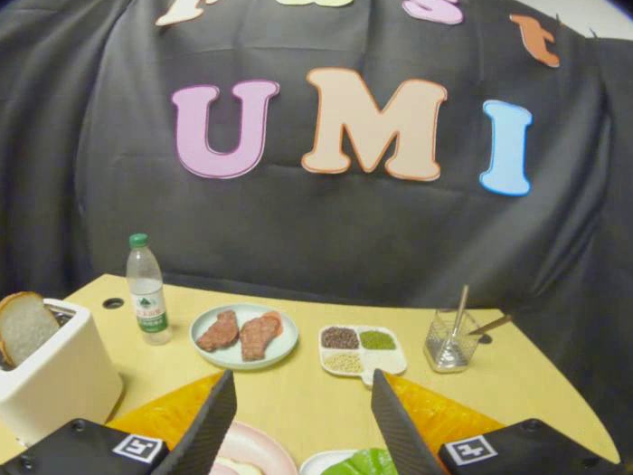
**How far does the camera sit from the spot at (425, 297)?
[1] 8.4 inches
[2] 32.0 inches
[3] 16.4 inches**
[2]

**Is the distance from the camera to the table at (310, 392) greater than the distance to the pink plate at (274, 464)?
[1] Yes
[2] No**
[1]

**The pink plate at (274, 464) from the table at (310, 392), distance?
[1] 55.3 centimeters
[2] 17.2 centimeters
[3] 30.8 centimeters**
[2]

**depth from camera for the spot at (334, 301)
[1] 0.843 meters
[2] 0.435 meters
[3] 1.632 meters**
[1]

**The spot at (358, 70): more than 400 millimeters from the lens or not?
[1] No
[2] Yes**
[2]

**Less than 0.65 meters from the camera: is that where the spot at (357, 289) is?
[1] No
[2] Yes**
[1]

